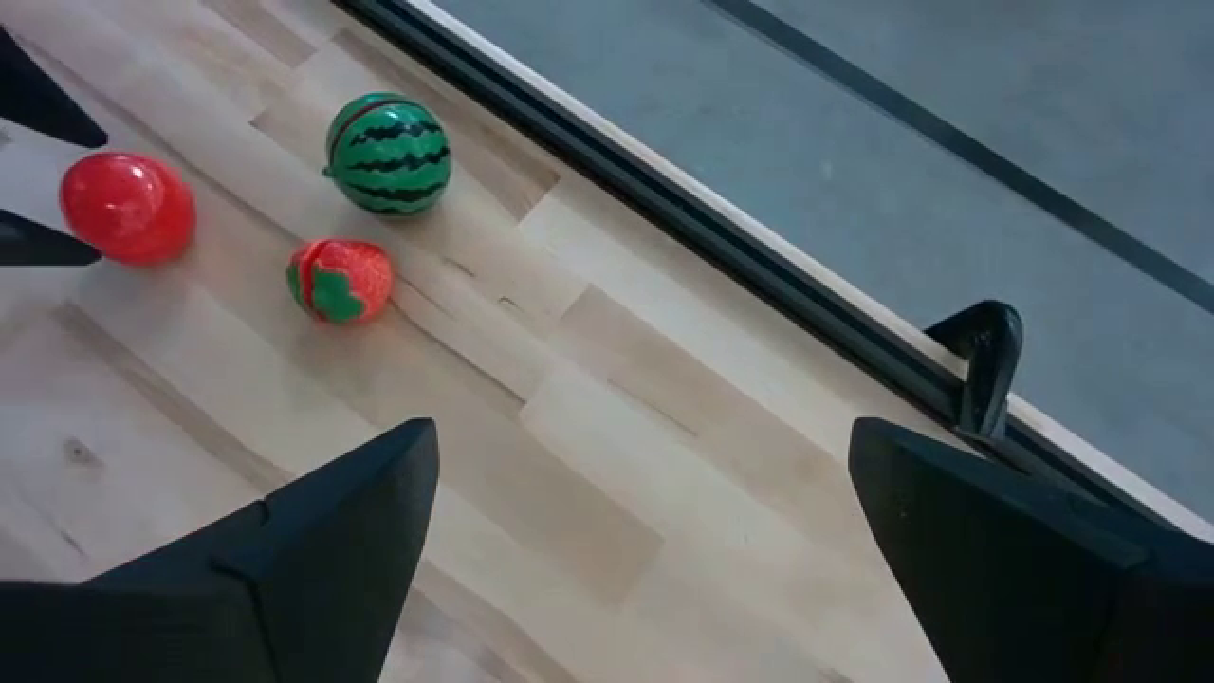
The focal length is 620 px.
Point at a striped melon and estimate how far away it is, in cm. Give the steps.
Position in the image: (386, 141)
Edge pixels: (387, 93), (387, 213)
Apparent span = 213 - 93 = 120 px
Physical span ~ 5.9 cm
Depth = focal length * physical span / apparent span = 620 * 5.9 / 120 = 30.5 cm
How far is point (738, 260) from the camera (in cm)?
34.3
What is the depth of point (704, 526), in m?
0.309
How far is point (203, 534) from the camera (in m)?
0.065
